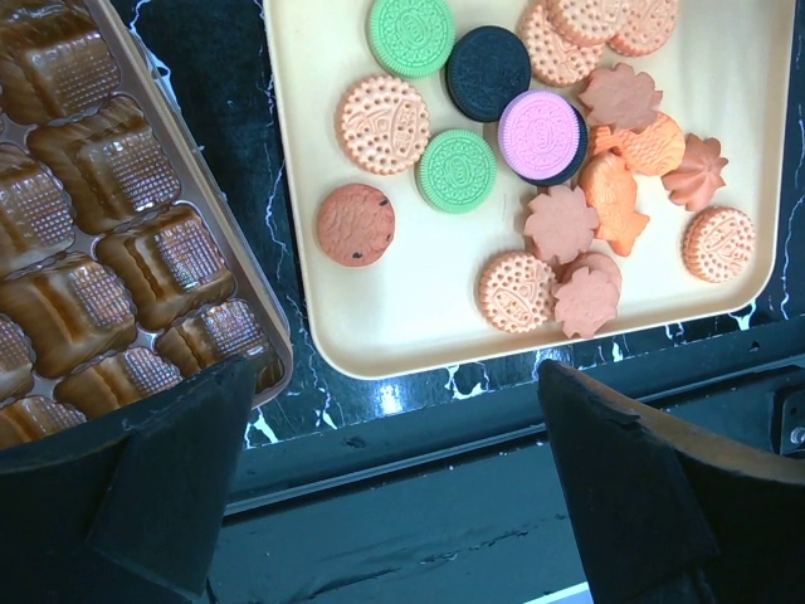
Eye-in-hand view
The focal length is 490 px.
[request] Which direction, left or right, do you sweep the cookies near (x=542, y=132) to get it closer to the gripper, as the camera sees it?
[reply] left
[request] Of the two upright gridlines in a rule-of-thirds overlay, which one, left or right, is closer to the cookies near (x=542, y=132)?
[reply] right
